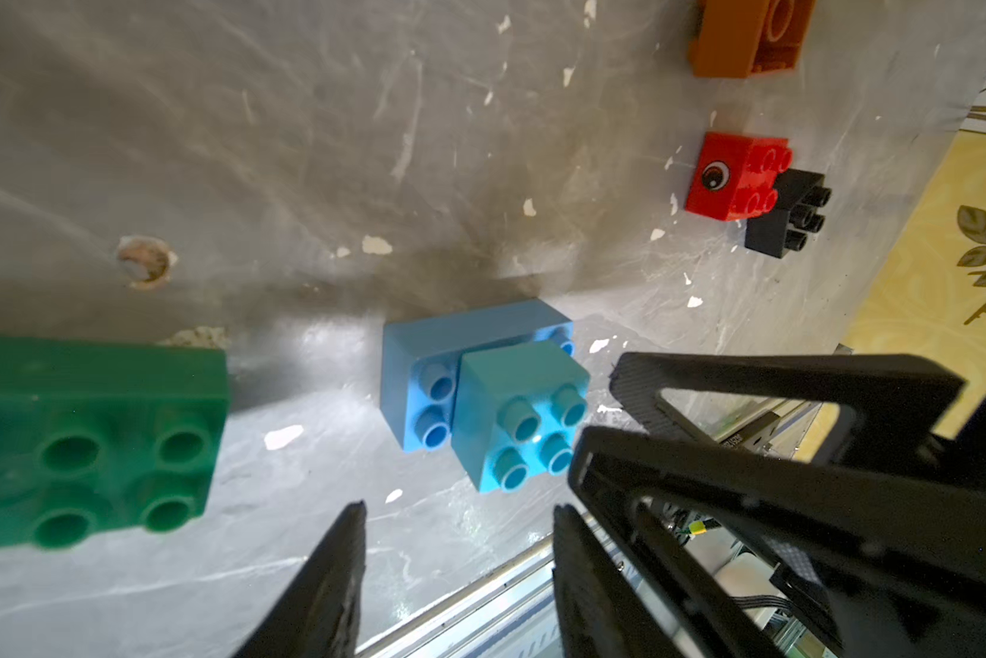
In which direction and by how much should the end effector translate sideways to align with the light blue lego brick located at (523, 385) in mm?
right: 19 millimetres
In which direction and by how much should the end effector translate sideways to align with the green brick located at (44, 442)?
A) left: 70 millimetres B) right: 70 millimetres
A
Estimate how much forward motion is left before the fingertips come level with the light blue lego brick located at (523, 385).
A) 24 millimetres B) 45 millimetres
A
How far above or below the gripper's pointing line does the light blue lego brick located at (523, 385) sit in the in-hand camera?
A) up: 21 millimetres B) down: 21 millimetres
A
